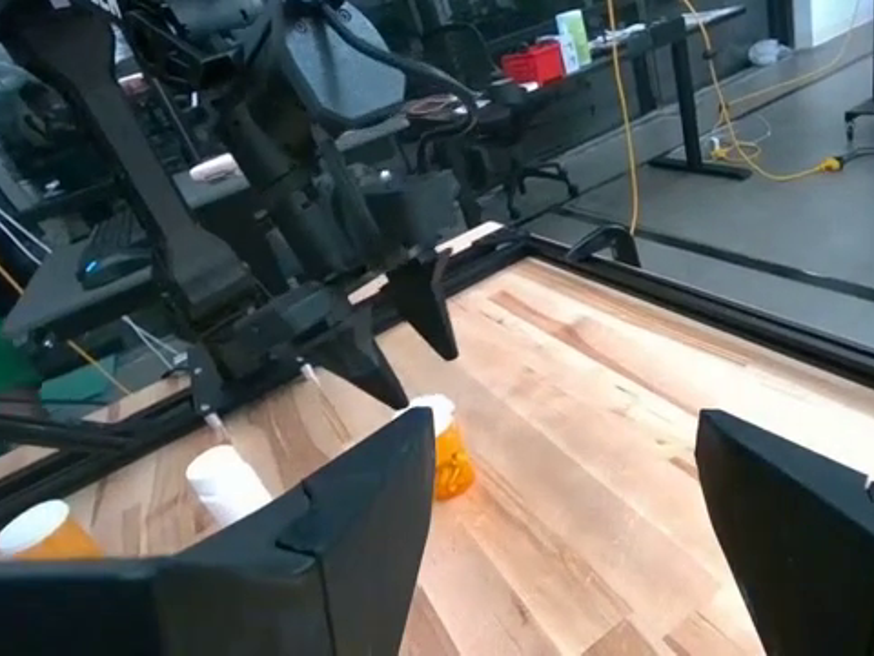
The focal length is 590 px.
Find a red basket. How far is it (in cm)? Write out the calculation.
Pixel: (534, 64)
Opposite edges: (506, 75), (561, 58)
Span in pixels = √((561 - 506)² + (75 - 58)²) = 58 px
Real span ≈ 24.7 cm
Distance = focal length · real span / span in pixels = 590 · 24.7 / 58 = 251.3 cm
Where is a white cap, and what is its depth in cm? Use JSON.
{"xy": [31, 527], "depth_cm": 43.2}
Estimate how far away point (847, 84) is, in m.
4.032
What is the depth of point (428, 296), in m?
0.424
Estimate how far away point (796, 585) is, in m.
0.075
